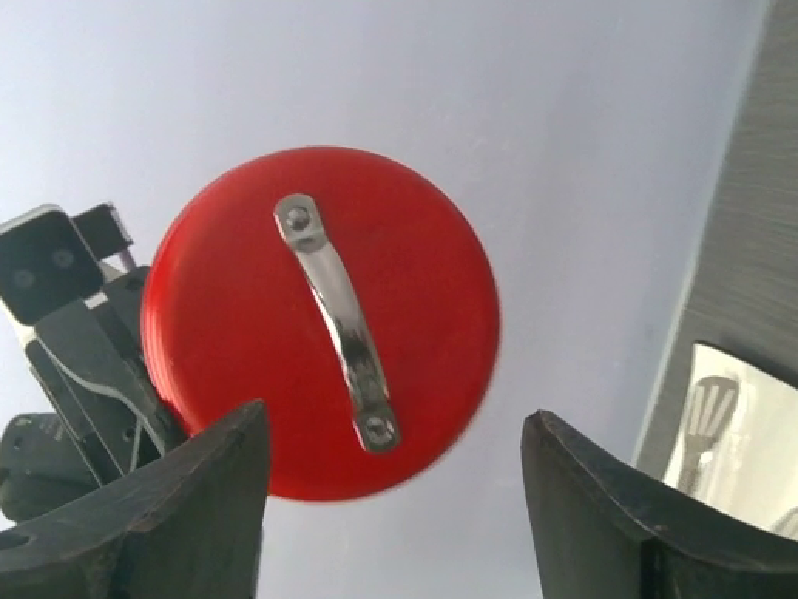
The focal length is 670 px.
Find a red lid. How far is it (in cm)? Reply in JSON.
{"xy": [240, 349], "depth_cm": 18.0}
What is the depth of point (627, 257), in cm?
72.9
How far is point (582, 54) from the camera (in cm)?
65.7
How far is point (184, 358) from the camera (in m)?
0.179
